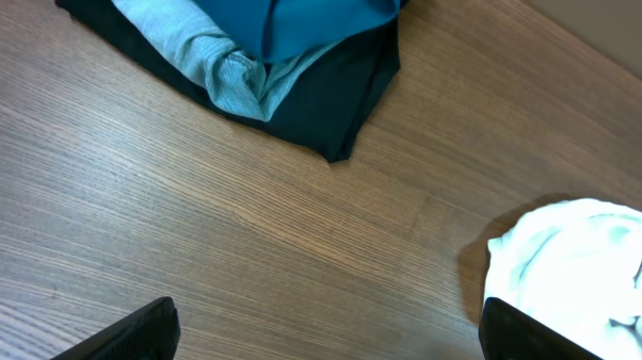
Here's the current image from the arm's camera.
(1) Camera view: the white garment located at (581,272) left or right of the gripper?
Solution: right
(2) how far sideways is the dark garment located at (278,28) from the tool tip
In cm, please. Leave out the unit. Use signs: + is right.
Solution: -4.0
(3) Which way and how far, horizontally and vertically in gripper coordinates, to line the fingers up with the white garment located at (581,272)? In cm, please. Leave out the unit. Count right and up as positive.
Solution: 25.2, -15.2
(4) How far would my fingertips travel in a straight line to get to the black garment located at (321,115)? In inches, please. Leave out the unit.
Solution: 8.9
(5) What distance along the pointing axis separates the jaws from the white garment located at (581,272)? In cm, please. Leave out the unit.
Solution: 20.5
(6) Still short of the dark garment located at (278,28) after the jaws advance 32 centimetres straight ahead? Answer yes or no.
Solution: No.
